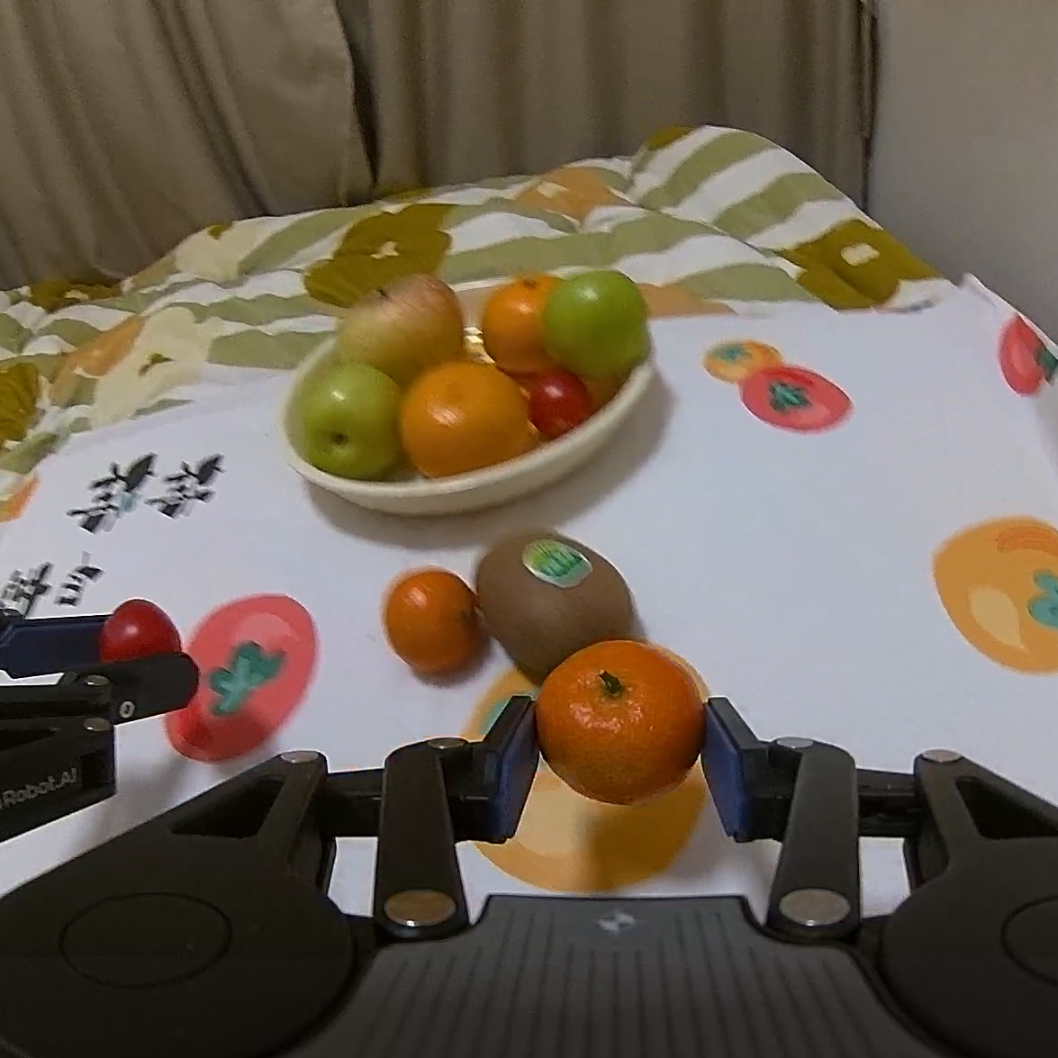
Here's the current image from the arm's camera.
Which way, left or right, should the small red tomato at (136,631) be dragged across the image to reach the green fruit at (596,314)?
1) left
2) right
2) right
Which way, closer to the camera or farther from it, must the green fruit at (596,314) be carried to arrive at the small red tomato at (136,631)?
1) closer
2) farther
1) closer
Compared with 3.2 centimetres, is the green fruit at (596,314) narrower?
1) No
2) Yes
1) No
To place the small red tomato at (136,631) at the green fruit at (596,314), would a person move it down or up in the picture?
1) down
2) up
2) up
